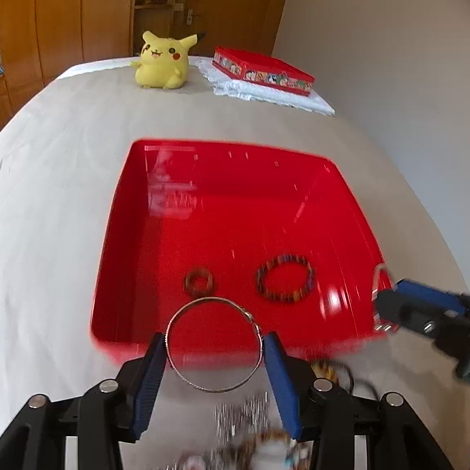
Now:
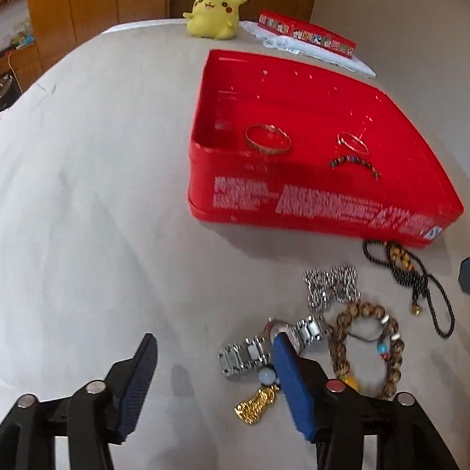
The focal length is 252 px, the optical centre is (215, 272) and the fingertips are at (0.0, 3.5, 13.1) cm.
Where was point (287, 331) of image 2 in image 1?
[197, 463]
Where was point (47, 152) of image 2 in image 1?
out of view
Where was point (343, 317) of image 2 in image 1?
[248, 446]
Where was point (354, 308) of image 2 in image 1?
[259, 438]
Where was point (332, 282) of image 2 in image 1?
[240, 415]
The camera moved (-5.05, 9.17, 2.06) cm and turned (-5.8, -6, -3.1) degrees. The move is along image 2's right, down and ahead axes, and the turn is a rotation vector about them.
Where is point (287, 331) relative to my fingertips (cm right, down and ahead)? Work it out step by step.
Same point in image 1: (197, 463)
Lens distortion: too large to triangulate
Depth ≈ 14.8 cm
Right of the camera ≈ 4.4 cm
Down from the camera ≈ 3.6 cm
From the fingertips = (right, down, depth) - fingertips = (4.4, 3.6, 14.8) - (0.0, 3.5, 13.1) = (4.4, 0.1, 1.7) cm
Between the fingers? no
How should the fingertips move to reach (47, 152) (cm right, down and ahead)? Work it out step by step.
Same point in image 1: out of view, so can't triangulate
Depth ≈ 21.3 cm
Right of the camera ≈ -18.8 cm
Down from the camera ≈ -13.6 cm
From the fingertips = (right, down, depth) - fingertips = (-18.8, -13.6, 21.3) - (0.0, 3.5, 13.1) = (-18.8, -17.1, 8.2) cm
Between the fingers? no
